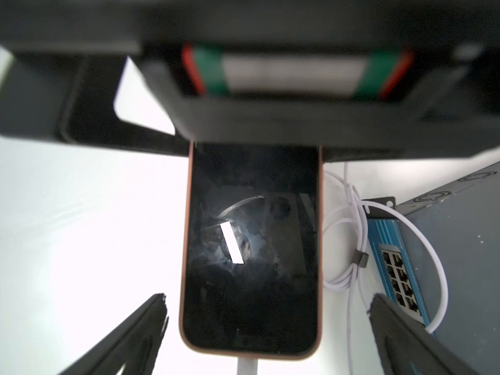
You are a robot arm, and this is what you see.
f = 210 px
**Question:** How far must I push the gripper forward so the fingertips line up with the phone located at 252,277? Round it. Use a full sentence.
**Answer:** The gripper's remaining advance to be level with the phone located at 252,277 is 1 centimeter.

